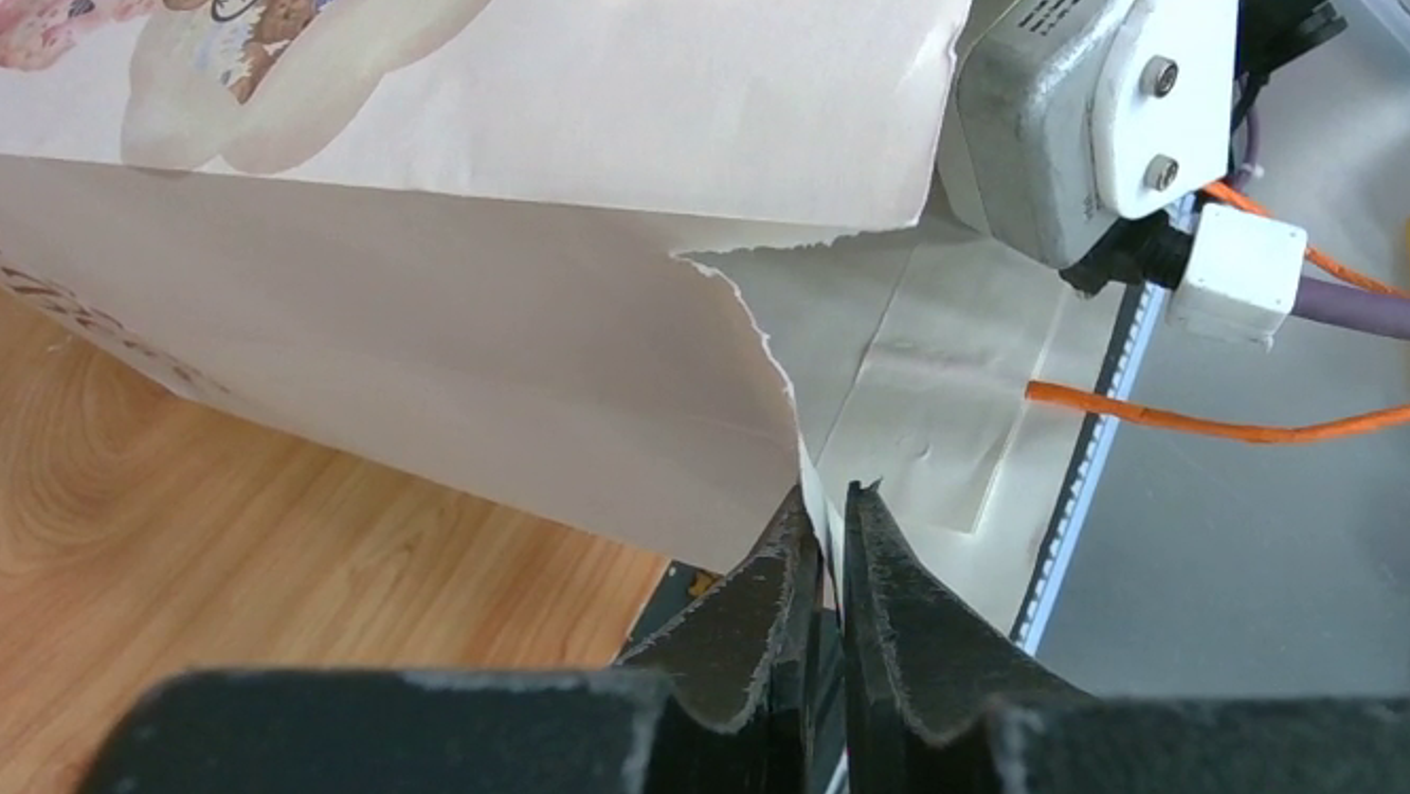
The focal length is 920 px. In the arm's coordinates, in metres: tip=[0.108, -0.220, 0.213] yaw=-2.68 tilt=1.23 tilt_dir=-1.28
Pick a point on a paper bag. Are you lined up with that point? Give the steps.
Paper bag: pixel (458, 363)
Where the gripper would land if it went straight down: (589, 591)
Offset right in the image ≈ -0.058 m
Offset up in the image ≈ 0.023 m
Image right, in the arm's axes = (cos(yaw), sin(yaw)) = (cos(-2.68), sin(-2.68)) = (-0.895, -0.445)
Image up, in the arm's axes = (-sin(yaw), cos(yaw)) = (0.445, -0.895)
Move = offset right × image right + offset up × image up = -0.058 × (-0.895, -0.445) + 0.023 × (0.445, -0.895) = (0.062, 0.005) m
New position = tip + move = (0.108, -0.220) + (0.062, 0.005) = (0.170, -0.215) m
Length of the move = √(0.062² + 0.005²) = 0.062 m
Lined up (within 0.02 m)? 0.062 ≥ 0.02, so no
